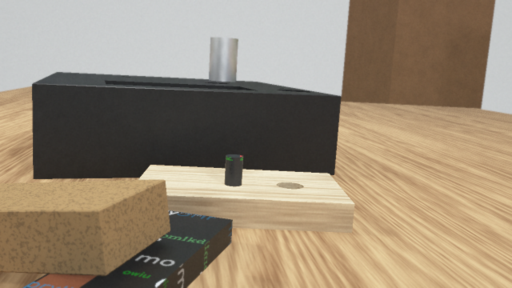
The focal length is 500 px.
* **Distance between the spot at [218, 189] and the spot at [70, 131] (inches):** 5
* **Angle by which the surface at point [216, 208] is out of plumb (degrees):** 0
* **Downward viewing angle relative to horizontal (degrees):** 9
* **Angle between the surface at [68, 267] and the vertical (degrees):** 0
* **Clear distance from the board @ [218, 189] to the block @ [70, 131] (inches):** 1
